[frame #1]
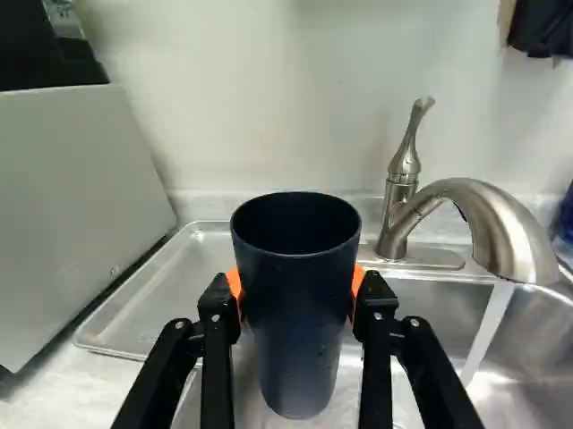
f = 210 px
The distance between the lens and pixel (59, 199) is 286mm.
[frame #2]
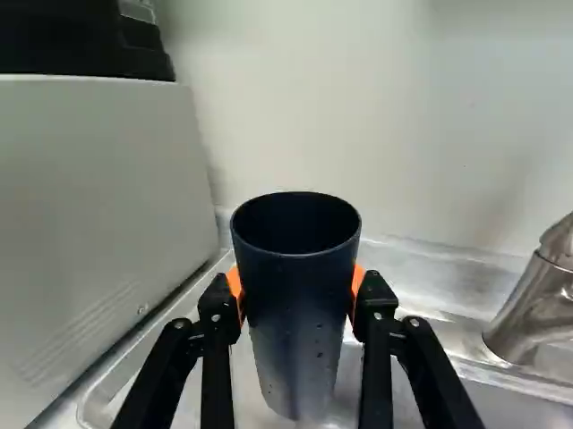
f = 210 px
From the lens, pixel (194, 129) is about 326mm away.
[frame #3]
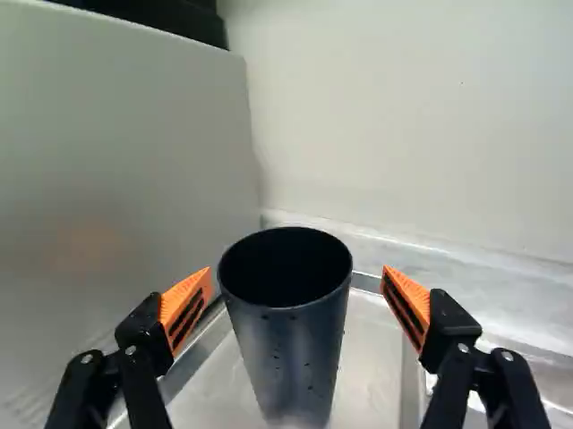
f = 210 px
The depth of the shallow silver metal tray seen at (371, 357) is 242mm.
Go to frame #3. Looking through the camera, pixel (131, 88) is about 160mm away.
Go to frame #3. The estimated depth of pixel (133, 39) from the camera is 154mm.
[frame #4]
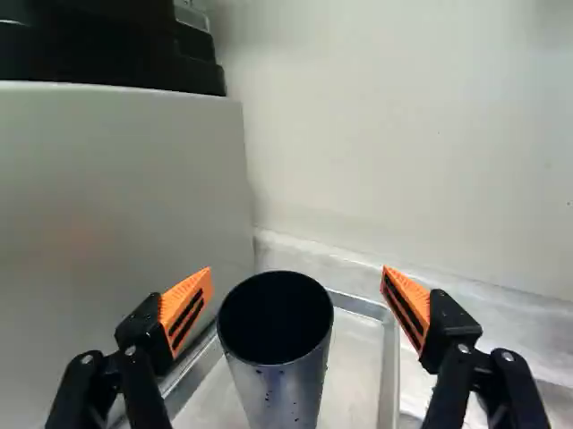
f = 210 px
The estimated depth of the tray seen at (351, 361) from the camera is 288mm.
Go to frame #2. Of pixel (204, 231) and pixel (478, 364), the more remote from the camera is pixel (204, 231).
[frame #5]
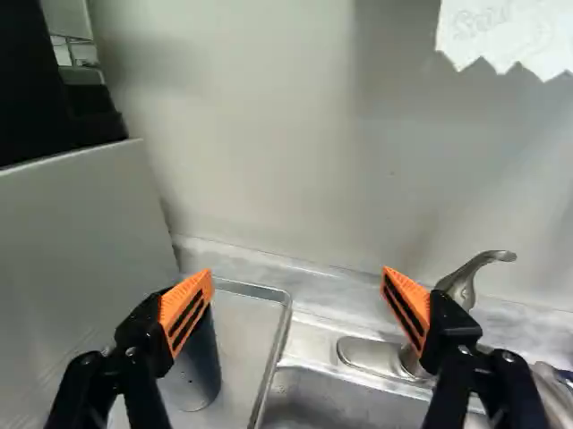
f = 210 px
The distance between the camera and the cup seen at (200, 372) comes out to 256mm.
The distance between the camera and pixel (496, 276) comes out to 369mm.
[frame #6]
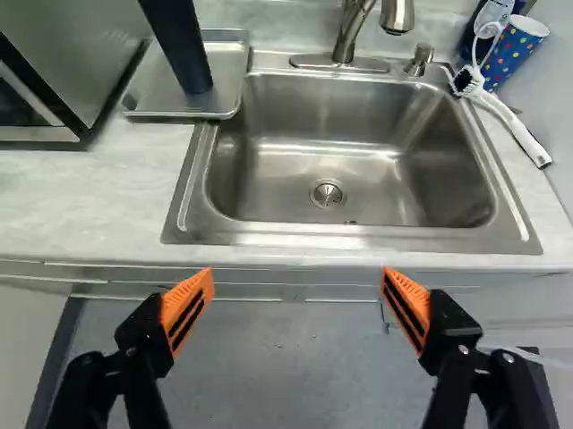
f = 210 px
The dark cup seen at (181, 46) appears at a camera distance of 381mm.
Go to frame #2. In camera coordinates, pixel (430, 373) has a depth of 93mm.
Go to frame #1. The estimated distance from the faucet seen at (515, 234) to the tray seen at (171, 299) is 447mm.
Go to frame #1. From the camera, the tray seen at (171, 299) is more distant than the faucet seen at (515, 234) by 214mm.
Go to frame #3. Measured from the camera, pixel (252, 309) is 110mm away.
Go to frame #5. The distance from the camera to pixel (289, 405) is 355mm.
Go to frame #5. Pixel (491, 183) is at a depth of 303mm.
